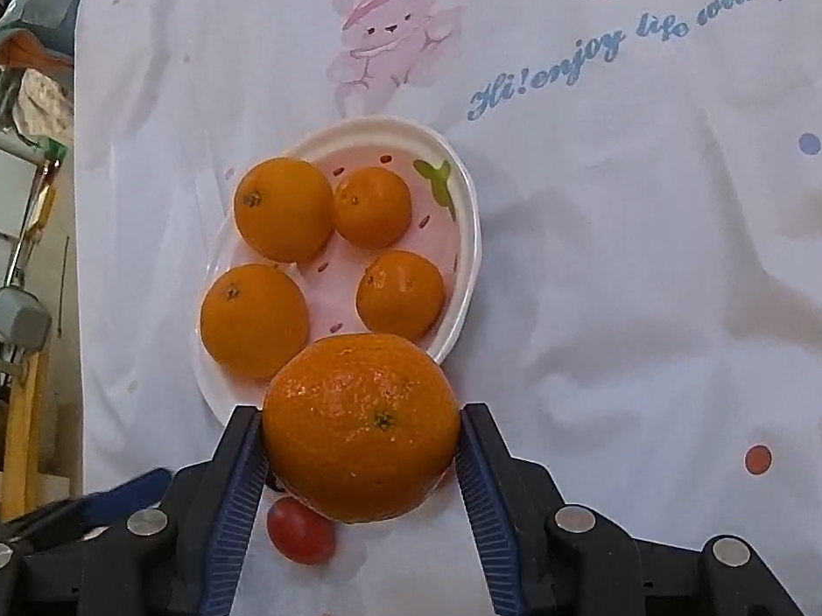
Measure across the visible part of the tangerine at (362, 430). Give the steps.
Real size ≈ 4.1 cm
Endpoints: (352, 334), (372, 521)
Size in pixels = √((372 − 352)² + (521 − 334)²) = 188 px
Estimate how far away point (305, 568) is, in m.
0.248
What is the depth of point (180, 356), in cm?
34.7
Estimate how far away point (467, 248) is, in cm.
24.4
